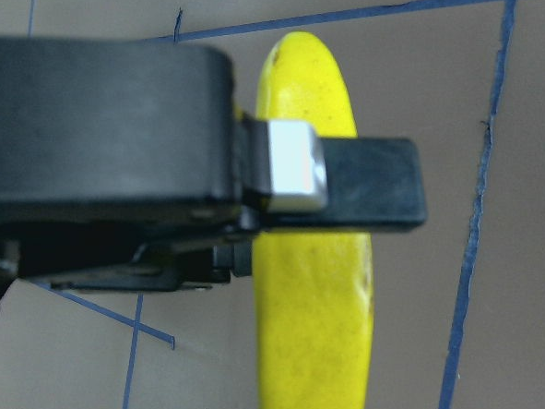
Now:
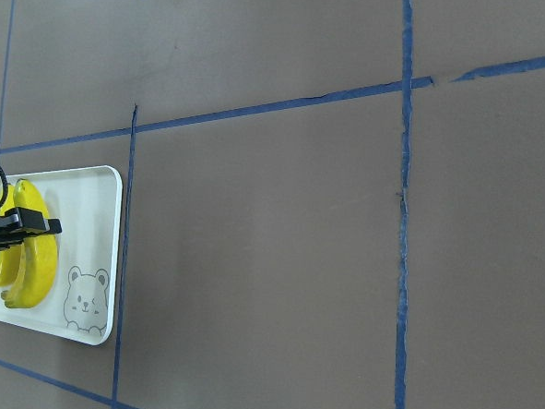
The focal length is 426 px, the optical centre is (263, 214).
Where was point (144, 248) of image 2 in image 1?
hidden
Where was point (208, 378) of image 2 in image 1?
[240, 307]
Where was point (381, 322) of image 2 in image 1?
[443, 263]
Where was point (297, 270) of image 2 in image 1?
hidden
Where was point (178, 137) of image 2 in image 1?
[227, 47]
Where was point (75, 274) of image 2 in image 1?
hidden
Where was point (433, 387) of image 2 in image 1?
[496, 336]
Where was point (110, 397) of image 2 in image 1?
[133, 318]
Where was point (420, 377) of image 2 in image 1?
[481, 324]
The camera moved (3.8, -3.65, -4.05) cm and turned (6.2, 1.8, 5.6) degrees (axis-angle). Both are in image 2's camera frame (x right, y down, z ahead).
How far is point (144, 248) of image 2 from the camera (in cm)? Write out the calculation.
Same point in image 1: hidden, so can't triangulate
Depth ≈ 60.2 cm
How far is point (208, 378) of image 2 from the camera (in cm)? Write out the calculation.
Same point in image 1: (240, 307)
Lens distortion: small
With the camera's turn undone = (240, 307) rotated by (-6.2, -1.8, -5.6) degrees = (237, 359)
Parallax in x = 237 − 208 = 29 px
Pixels from centre = 237 − 263 = -26 px
Depth = (focal length × move right − pixels from centre × move ahead) ÷ parallax = (426 × 3.8 − (-26) × (-4.05)) ÷ 29 = (1618.8 − 105.3) ÷ 29 = 1513.5 ÷ 29 = 52.2 cm
